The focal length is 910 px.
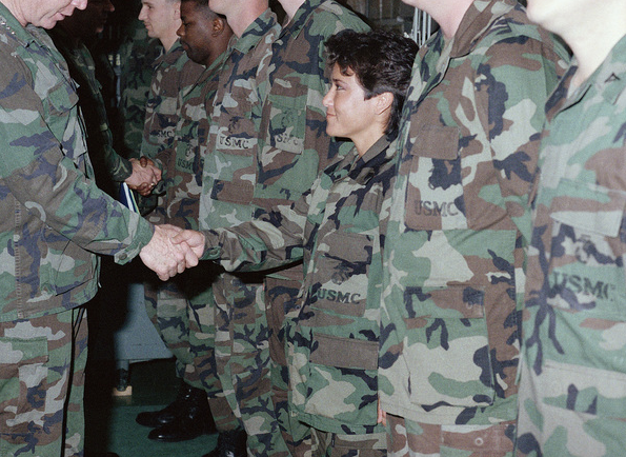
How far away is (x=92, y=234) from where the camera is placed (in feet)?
7.29

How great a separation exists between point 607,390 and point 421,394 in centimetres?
44

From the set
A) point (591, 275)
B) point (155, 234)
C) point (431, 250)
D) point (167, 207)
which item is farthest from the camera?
point (167, 207)

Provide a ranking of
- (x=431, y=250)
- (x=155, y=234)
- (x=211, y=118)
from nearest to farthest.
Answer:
(x=431, y=250)
(x=155, y=234)
(x=211, y=118)

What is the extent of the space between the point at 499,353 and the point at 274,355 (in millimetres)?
1134

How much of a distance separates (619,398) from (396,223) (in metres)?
0.56

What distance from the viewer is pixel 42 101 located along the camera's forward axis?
2221mm

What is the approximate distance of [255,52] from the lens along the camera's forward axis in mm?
2864

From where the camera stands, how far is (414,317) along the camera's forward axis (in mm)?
1739

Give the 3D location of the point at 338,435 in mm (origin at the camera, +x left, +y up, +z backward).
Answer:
(-58, -494, -2201)

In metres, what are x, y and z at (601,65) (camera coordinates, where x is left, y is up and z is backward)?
(-0.43, 0.24, -1.40)

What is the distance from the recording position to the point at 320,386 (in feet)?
7.20

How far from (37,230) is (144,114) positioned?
269 cm

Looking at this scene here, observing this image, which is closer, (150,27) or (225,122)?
(225,122)

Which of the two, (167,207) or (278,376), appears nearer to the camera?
(278,376)

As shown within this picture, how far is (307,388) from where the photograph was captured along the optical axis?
2227mm

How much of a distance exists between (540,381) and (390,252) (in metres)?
0.43

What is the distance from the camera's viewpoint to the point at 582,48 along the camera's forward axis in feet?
4.72

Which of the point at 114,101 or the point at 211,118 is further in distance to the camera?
the point at 114,101

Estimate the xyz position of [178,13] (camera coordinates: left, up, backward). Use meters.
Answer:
(0.62, 0.99, -4.14)

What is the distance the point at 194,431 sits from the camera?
3809mm

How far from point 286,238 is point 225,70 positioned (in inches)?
35.8

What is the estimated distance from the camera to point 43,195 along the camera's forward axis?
2.14m
